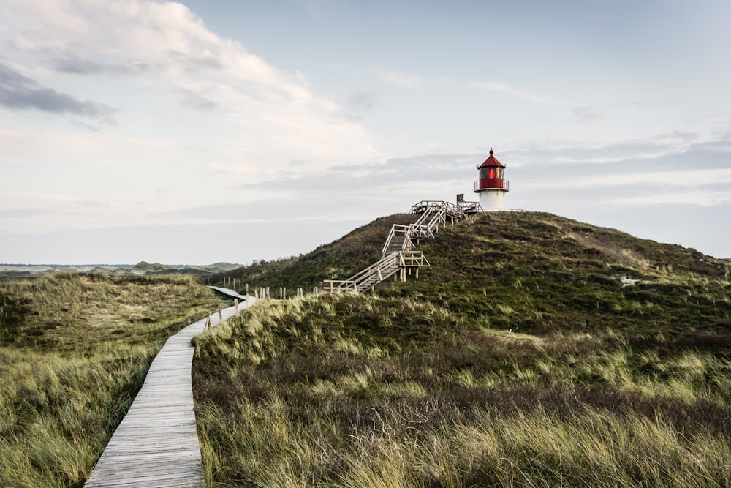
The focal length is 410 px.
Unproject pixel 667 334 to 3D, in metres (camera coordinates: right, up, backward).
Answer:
(10.58, -3.18, -14.55)

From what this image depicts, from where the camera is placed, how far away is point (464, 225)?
3853 cm

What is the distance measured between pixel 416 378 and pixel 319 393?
2.52 m

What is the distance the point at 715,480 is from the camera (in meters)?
3.83

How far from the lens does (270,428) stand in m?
6.21

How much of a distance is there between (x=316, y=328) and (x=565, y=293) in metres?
14.3

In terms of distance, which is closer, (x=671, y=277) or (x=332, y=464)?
(x=332, y=464)

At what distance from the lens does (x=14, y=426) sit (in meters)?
7.21

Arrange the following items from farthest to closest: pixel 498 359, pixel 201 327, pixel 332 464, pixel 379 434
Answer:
pixel 201 327, pixel 498 359, pixel 379 434, pixel 332 464

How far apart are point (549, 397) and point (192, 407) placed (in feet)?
21.1

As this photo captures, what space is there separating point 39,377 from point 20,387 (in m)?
0.74

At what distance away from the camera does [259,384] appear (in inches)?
354

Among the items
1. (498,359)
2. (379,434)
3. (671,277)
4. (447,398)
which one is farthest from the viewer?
(671,277)

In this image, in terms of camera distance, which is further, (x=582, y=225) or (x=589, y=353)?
(x=582, y=225)

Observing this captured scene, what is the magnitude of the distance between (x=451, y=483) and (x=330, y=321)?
1321 centimetres

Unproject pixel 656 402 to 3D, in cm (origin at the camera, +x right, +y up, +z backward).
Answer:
(476, -259, -680)

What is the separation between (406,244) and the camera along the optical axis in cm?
3173

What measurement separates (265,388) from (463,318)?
1185cm

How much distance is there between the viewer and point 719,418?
5.84m

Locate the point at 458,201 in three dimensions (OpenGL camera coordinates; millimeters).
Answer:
(10477, 4766, -46625)

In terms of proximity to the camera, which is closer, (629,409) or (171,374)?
(629,409)

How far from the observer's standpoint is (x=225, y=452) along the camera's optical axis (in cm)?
575

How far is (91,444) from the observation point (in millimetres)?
6207
